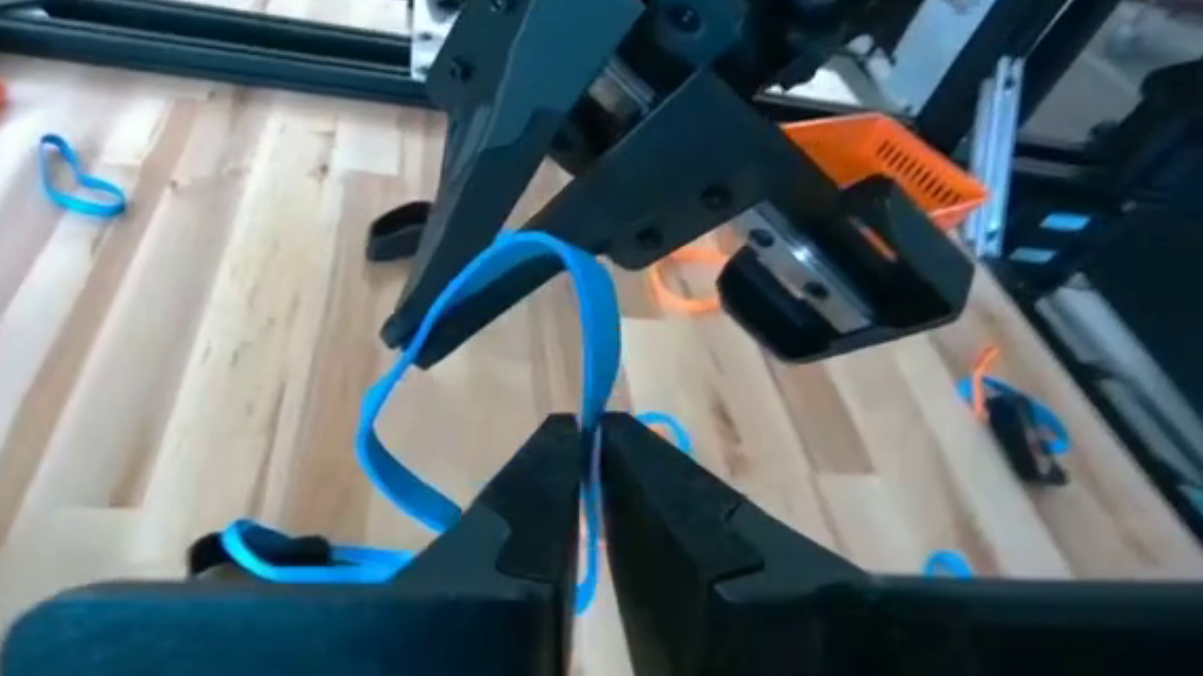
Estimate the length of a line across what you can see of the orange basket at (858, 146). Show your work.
Physical size ≈ 12.2 cm
Edge pixels: (821, 120), (959, 220)
Size in pixels = √((959 − 821)² + (220 − 120)²) = 170 px
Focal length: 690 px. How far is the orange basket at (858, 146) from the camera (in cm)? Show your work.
Depth = focal length × physical size ÷ size in pixels = 690 × 12.2 ÷ 170 = 49.5 cm
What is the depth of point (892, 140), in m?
0.528
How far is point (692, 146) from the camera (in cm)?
13.3
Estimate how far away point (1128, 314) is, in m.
1.922
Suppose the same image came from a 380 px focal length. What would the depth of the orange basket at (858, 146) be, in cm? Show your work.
Depth = focal length × physical size ÷ size in pixels = 380 × 12.2 ÷ 170 = 27.3 cm
